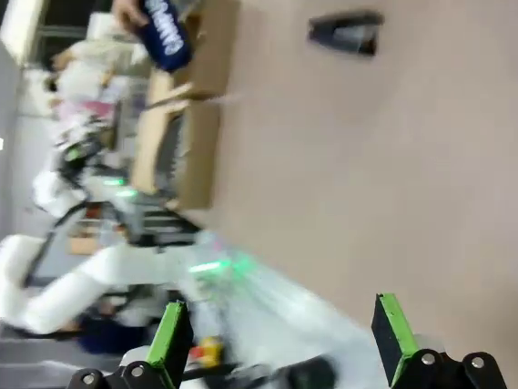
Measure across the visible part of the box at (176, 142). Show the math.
Actual size ≈ 25.6 cm
Edges: (169, 207), (181, 100)
Apparent size = sqrt((181 - 169)^2 + (207 - 100)^2) = 108 px
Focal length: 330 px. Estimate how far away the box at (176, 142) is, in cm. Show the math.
Depth = focal length * actual size / apparent size = 330 * 25.6 / 108 = 78.2 cm
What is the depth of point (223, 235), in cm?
71.5
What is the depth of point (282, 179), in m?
0.536
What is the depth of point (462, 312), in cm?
28.3
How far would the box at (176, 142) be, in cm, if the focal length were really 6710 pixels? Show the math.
Depth = focal length * actual size / apparent size = 6710 * 25.6 / 108 = 1590.5 cm
